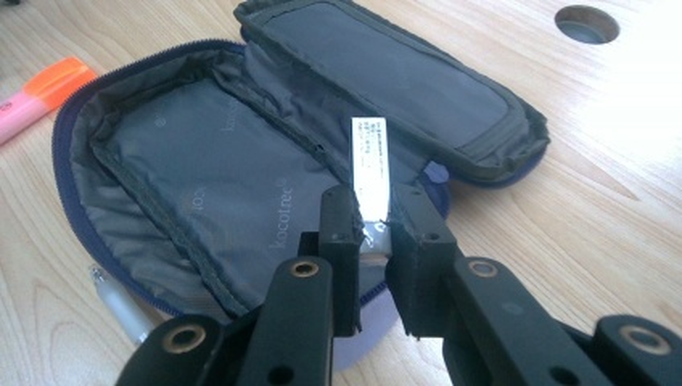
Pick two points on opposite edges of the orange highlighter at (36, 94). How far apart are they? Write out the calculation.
Physical size ≈ 2.2 cm
Edges: (28, 83), (48, 110)
Size in the image = √((48 − 28)² + (110 − 83)²) = 34 px
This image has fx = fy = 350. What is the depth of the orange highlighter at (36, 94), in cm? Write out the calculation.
Distance = focal length × physical size ÷ size in the image = 350 × 2.2 ÷ 34 = 22.6 cm
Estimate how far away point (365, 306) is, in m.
0.126
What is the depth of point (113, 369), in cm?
17.1
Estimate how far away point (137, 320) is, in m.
0.177
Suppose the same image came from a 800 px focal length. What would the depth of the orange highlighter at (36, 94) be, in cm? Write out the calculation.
Distance = focal length × physical size ÷ size in the image = 800 × 2.2 ÷ 34 = 51.8 cm
